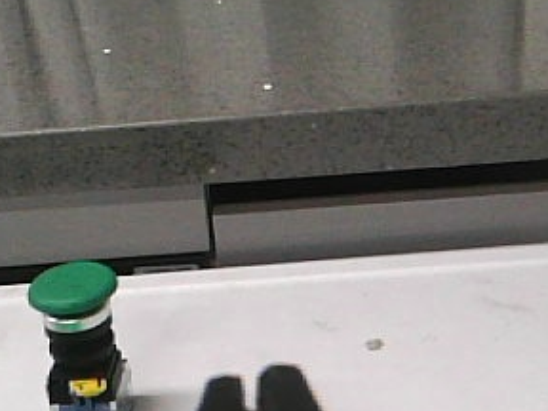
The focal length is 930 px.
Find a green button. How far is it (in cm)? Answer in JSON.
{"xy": [75, 288], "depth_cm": 39.7}
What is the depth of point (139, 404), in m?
0.447
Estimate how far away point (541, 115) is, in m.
0.510
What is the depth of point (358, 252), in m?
0.563
